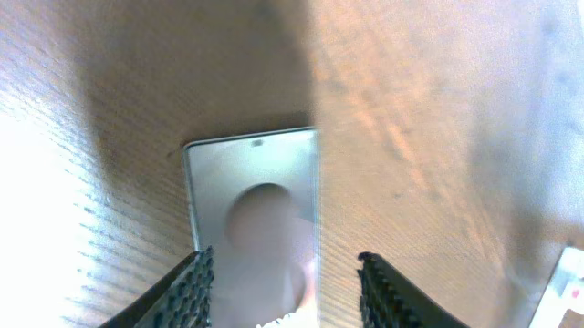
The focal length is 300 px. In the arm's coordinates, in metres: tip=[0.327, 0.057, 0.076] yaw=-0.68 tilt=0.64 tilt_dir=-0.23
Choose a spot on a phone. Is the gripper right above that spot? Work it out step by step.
Phone: pixel (252, 171)
Spot straight below the gripper: (213, 205)
Error right in the picture ≈ 0.022 m
Error up in the picture ≈ 0.016 m
Picture right, in the arm's axes = (cos(yaw), sin(yaw)) = (cos(-0.68), sin(-0.68)) = (0.778, -0.629)
Picture up, in the arm's axes = (-sin(yaw), cos(yaw)) = (0.629, 0.778)
Move = error right × picture right + error up × picture up = 0.022 × (0.778, -0.629) + 0.016 × (0.629, 0.778) = (0.027, -0.001) m
Target = tip + move = (0.327, 0.057) + (0.027, -0.001) = (0.354, 0.056) m
Length of the move = √(0.027² + (-0.001)²) = 0.027 m
Lined up (within 0.02 m)? 0.027 ≥ 0.02, so no
